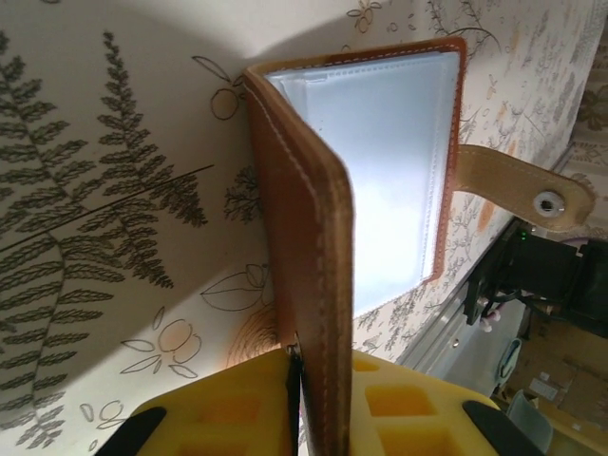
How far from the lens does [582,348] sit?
1537 mm

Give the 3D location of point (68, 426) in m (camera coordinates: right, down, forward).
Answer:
(-0.059, 0.049, 0.091)

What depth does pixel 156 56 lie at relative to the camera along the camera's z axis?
0.080m

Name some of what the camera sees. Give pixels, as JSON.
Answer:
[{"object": "silver snap", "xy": [546, 201]}]

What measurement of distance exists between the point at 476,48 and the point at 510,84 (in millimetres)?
84

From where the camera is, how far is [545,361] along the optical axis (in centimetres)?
166.6

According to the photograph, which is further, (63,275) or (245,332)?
(245,332)

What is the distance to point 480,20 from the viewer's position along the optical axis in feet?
0.641

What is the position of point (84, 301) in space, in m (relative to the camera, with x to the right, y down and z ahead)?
(-0.051, 0.017, 0.084)

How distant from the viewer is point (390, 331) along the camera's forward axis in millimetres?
238

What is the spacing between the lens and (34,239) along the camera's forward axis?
7.3 cm

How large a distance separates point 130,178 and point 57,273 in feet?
0.083

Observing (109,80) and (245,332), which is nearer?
(109,80)

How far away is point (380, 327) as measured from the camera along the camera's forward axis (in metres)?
0.224

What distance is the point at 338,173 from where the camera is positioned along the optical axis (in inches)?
1.86

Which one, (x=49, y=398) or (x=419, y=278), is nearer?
(x=49, y=398)

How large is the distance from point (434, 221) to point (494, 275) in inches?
11.37

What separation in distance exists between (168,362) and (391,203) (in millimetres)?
88
